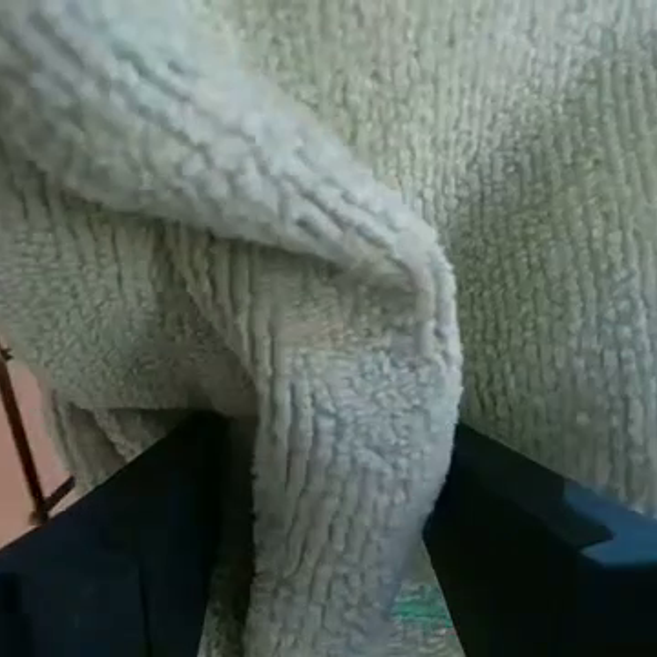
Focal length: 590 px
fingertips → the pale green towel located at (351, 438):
3.3 centimetres
